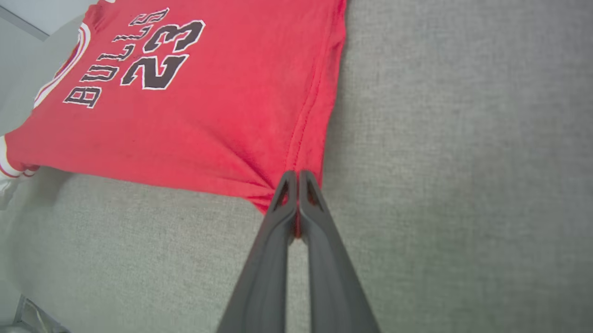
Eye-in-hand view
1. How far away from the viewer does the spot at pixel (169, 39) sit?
Looking through the camera, the spot at pixel (169, 39) is about 24cm away.
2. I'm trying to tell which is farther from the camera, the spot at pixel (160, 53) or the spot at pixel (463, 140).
Of the pair the spot at pixel (160, 53) and the spot at pixel (463, 140), the one farther out is the spot at pixel (160, 53).
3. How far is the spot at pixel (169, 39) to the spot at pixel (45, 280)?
Measured point to point, the spot at pixel (169, 39) and the spot at pixel (45, 280) are 30cm apart.
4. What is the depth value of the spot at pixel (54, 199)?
In camera coordinates, the spot at pixel (54, 199) has a depth of 25cm.
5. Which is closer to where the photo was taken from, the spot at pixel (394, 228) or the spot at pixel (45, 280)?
Of the spot at pixel (394, 228) and the spot at pixel (45, 280), the one in front from the camera's view is the spot at pixel (394, 228).
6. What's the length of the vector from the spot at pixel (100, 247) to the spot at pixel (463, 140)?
The vector from the spot at pixel (100, 247) to the spot at pixel (463, 140) has a length of 30cm.
